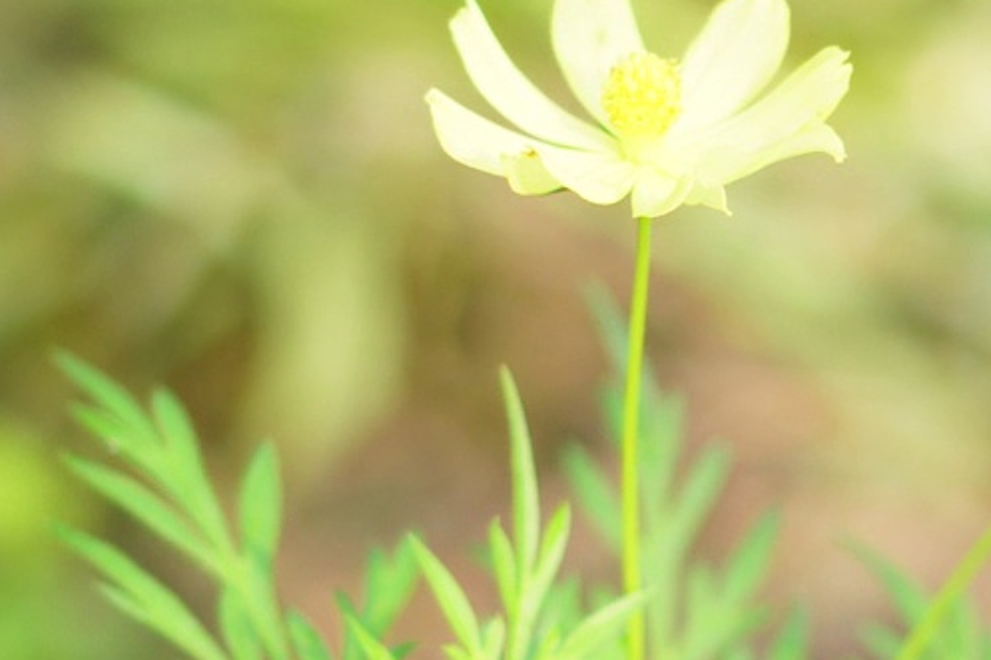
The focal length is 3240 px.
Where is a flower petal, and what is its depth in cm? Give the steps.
Position in the image: (776, 122)
Edges: (696, 176), (852, 74)
Apparent size = √((852 − 696)² + (176 − 74)²) = 186 px
Actual size ≈ 2.4 cm
Depth = focal length × actual size / apparent size = 3240 × 2.4 / 186 = 41.8 cm
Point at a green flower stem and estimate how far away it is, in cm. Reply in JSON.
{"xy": [633, 521], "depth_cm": 39.7}
